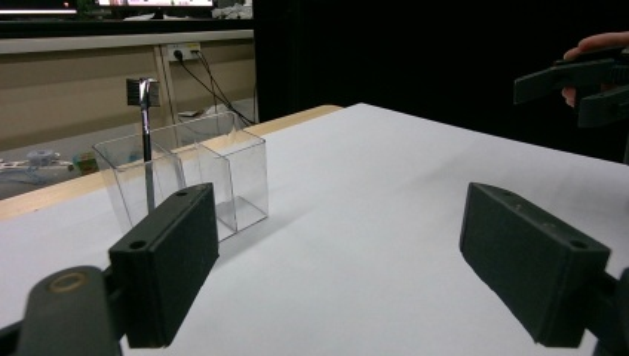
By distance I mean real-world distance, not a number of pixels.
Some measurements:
Euclidean distance the spot at pixel (252,333) to the spot at pixel (610,82):
14.9 inches
viewer distance to the spot at pixel (184,212):
3.0 inches
sensor-to-spot at pixel (570,189) distance:
16.3 inches
foreground pick, the spot at pixel (91,83) vs the spot at pixel (252,333):
The spot at pixel (252,333)
